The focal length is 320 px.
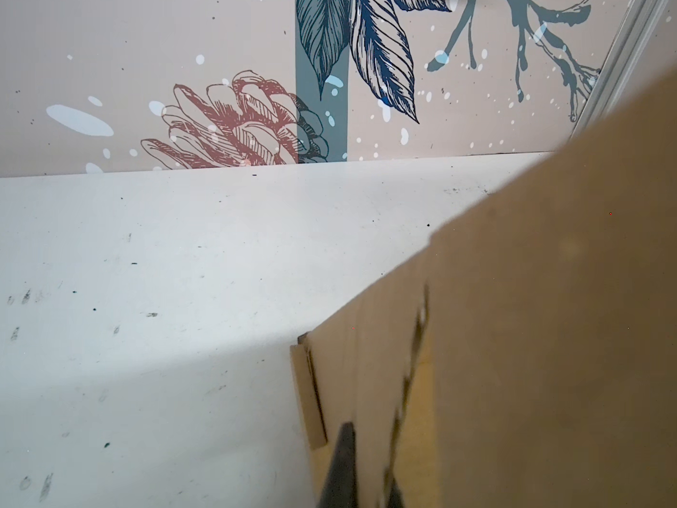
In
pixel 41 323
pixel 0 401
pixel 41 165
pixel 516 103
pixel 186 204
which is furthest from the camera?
pixel 516 103

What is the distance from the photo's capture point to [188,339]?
0.245 metres

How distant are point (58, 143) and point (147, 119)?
10.8 centimetres

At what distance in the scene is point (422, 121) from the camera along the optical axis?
0.589 metres

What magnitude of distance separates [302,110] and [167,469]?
46.4 cm

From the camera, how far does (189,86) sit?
17.75 inches

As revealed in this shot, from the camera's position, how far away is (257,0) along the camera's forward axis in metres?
0.425

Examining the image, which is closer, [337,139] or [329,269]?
[329,269]

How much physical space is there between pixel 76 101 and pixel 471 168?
578mm

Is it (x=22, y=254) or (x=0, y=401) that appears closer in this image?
(x=0, y=401)

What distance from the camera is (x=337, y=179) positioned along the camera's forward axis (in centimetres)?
47.4

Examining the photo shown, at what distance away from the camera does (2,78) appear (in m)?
0.388

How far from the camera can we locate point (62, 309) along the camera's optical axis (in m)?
0.258

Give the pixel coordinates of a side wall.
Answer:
(362, 368)

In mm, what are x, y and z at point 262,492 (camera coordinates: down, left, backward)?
(117, 39, -174)

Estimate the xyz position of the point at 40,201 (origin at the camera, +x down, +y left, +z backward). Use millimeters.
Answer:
(-52, 320, -366)

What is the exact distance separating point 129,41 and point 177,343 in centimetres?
37.0

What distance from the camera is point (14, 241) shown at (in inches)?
12.35
